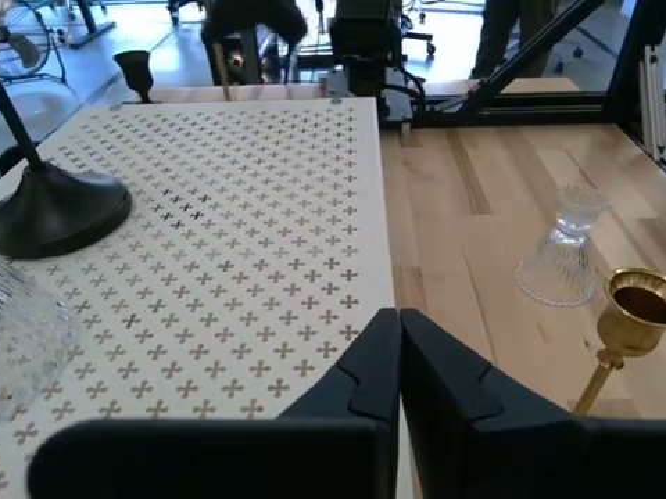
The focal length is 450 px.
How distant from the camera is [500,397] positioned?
6.2 centimetres

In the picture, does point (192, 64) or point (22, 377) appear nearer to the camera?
point (22, 377)

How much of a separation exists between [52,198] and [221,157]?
0.10m

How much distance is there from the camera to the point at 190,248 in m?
0.23

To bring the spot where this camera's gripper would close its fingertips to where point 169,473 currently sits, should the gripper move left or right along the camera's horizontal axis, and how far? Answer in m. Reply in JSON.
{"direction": "left", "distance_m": 0.030}

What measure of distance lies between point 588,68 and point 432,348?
370.7 centimetres

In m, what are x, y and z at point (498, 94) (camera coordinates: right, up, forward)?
(0.263, 0.245, 0.698)

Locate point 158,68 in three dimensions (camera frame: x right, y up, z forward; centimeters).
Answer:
(-130.9, 136.5, 347.0)

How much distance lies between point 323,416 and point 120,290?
0.585ft

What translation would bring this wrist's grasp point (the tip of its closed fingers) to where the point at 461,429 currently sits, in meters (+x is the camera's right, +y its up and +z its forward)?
(0.001, -0.004, -0.049)

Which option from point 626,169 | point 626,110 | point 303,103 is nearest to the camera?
point 303,103

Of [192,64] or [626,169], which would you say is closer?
[626,169]

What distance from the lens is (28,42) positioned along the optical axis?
3.48 meters

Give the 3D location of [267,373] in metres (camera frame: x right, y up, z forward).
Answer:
(-0.024, -0.046, 0.167)

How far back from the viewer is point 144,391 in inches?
6.47

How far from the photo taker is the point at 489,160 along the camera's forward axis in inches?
23.16

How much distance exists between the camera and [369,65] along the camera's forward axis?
63.4cm

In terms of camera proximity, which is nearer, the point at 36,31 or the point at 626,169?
the point at 626,169

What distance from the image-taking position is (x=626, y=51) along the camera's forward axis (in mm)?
590

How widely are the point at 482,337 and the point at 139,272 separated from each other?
269mm

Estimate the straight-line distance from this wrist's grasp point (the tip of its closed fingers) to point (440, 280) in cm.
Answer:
32.4

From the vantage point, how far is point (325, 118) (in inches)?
13.19

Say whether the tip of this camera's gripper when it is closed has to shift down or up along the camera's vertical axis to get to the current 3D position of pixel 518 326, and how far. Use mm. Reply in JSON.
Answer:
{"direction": "down", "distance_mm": 45}

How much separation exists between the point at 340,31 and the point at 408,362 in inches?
22.67

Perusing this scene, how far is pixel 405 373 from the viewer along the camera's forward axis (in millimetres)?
86

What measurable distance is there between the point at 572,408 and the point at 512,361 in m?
0.05

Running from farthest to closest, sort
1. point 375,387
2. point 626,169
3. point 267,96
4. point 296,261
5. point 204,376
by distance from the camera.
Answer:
point 267,96 → point 626,169 → point 296,261 → point 204,376 → point 375,387
